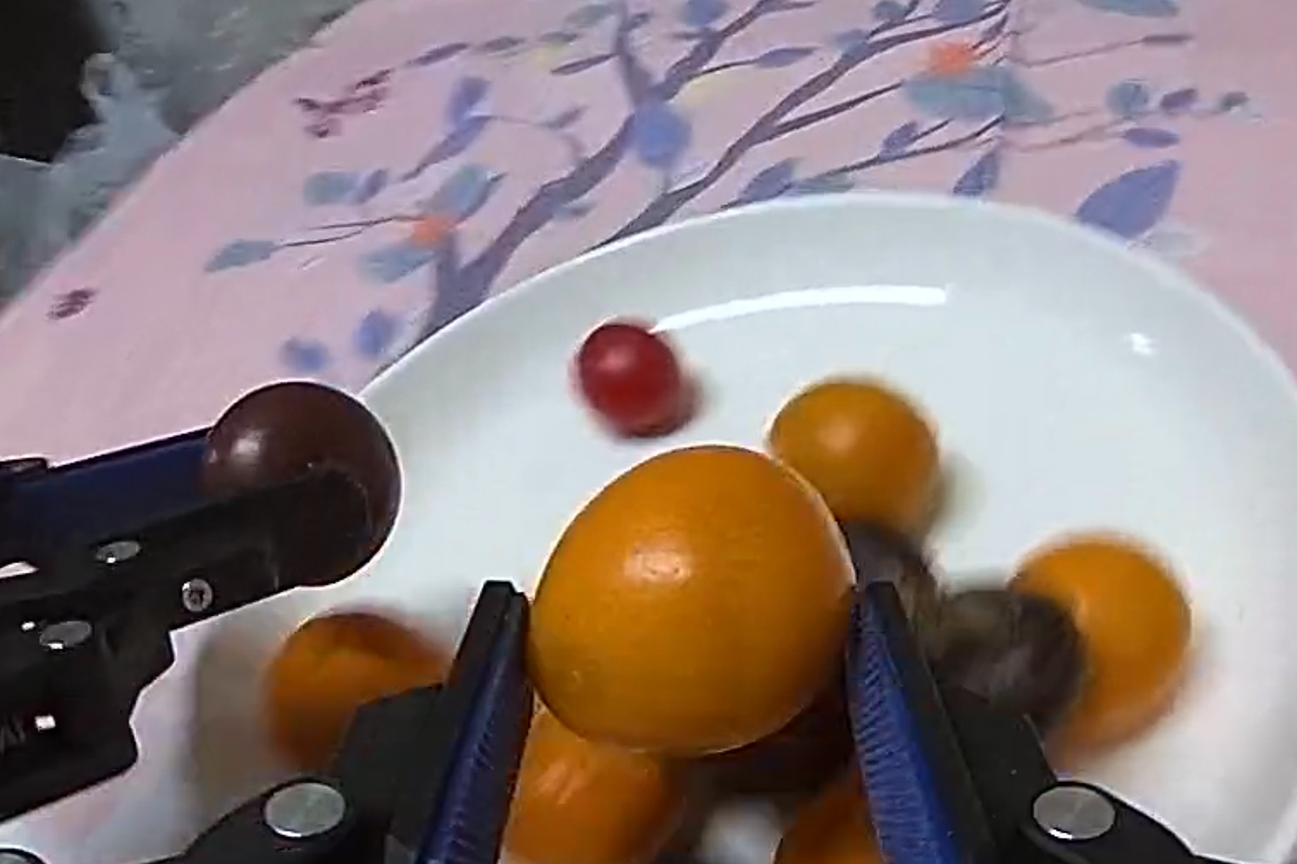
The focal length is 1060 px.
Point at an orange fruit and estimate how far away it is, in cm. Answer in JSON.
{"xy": [690, 604], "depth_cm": 11.0}
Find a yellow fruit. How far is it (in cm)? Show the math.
Location: (854, 434)
Edges: (805, 390), (929, 517)
Apparent size = sqrt((929 - 805)^2 + (517 - 390)^2) = 177 px
Real size ≈ 3.9 cm
Distance from the camera = focal length * real size / apparent size = 1060 * 3.9 / 177 = 23.4 cm
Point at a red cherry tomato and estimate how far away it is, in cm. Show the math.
Location: (633, 379)
Edges: (594, 331), (672, 429)
Apparent size = sqrt((672 - 594)^2 + (429 - 331)^2) = 125 px
Real size ≈ 3.4 cm
Distance from the camera = focal length * real size / apparent size = 1060 * 3.4 / 125 = 28.8 cm
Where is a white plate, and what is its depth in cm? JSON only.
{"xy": [1093, 388], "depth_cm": 24.7}
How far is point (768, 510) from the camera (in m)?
0.120
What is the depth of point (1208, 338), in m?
0.224
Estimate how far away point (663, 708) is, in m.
0.110
